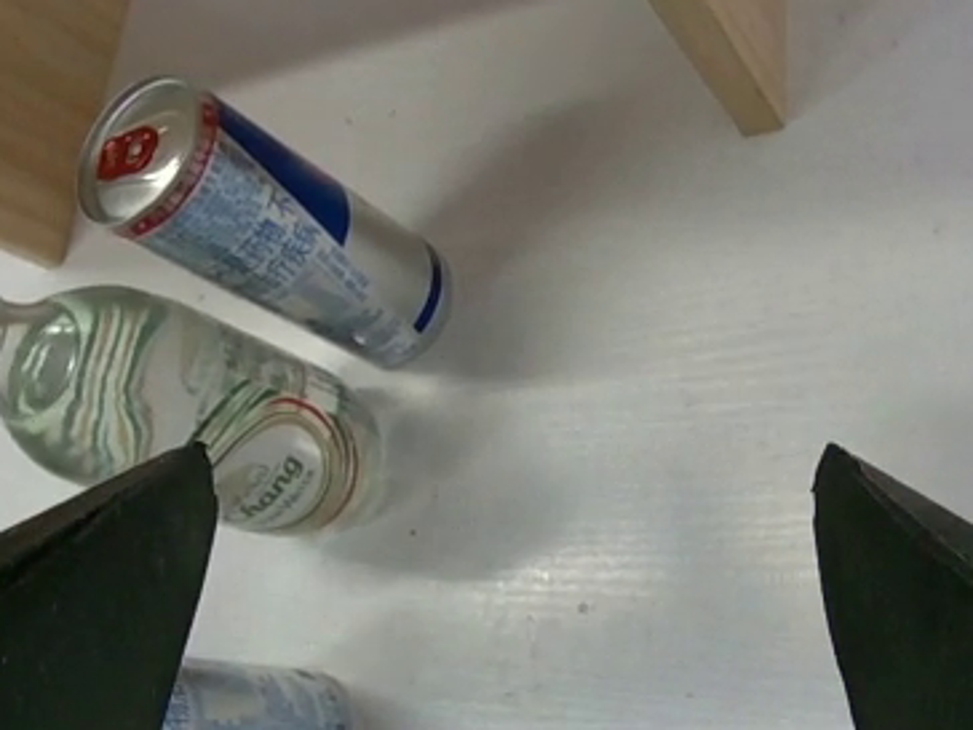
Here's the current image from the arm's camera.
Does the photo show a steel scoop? nope
